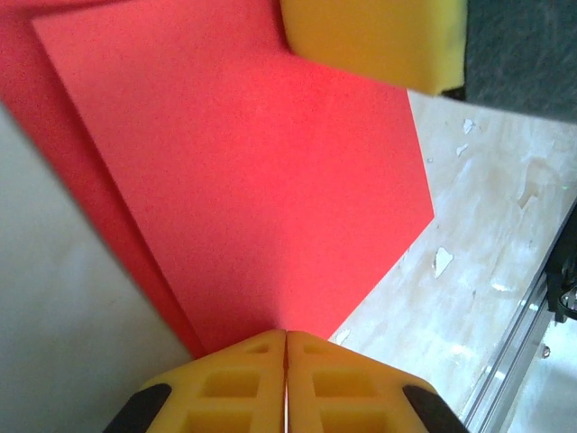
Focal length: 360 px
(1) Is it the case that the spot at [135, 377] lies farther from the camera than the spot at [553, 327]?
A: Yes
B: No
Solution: B
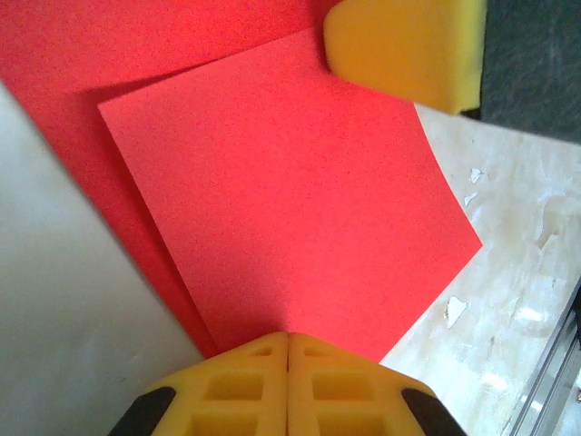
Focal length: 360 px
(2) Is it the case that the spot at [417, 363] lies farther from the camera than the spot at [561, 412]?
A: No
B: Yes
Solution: A
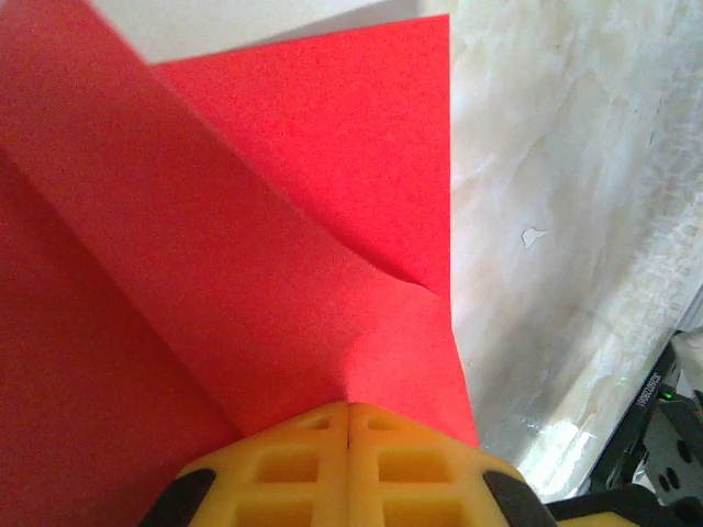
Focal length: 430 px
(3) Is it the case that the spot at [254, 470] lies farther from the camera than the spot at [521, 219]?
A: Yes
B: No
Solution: B
